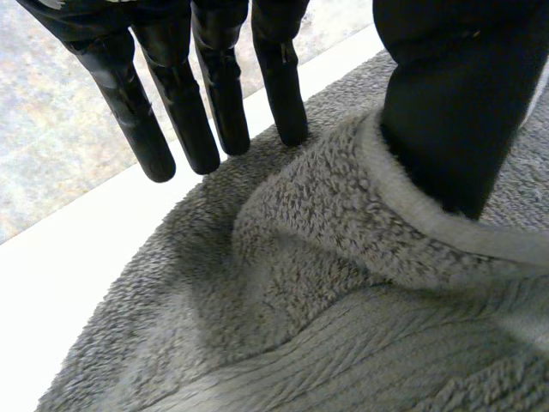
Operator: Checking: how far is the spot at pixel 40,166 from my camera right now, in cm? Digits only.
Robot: 59.0
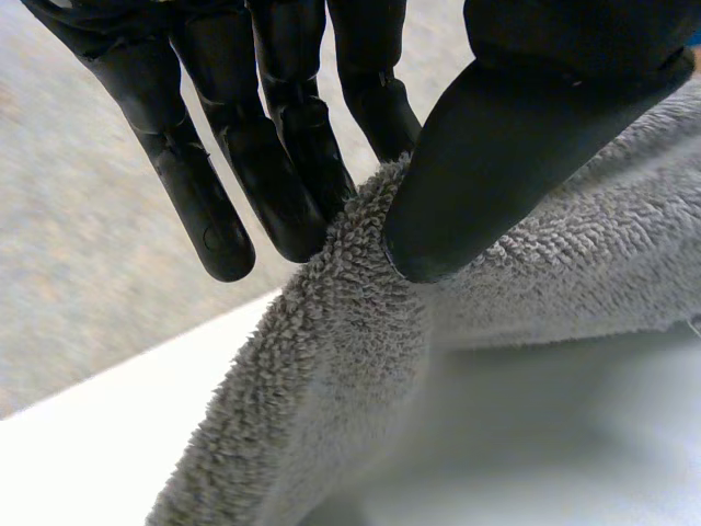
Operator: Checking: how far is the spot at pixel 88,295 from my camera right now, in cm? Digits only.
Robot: 63.6
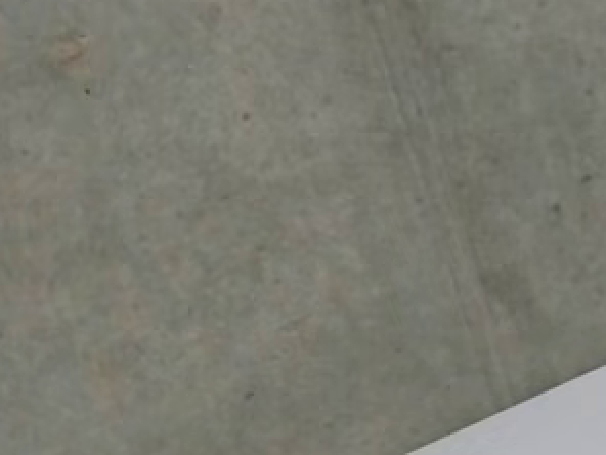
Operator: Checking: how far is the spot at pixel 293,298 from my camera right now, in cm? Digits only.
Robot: 67.4
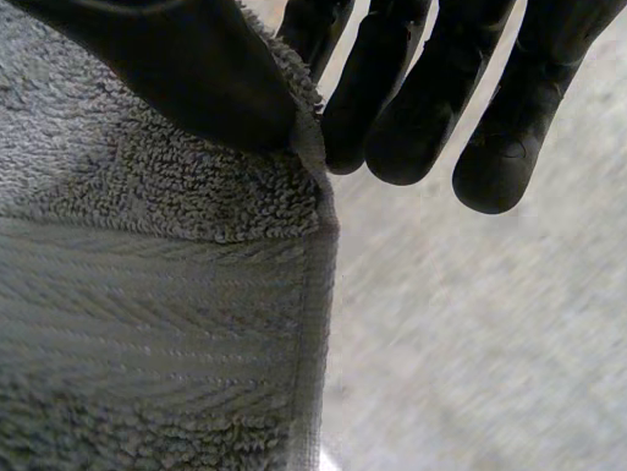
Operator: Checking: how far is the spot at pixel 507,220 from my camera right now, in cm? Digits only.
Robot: 58.5
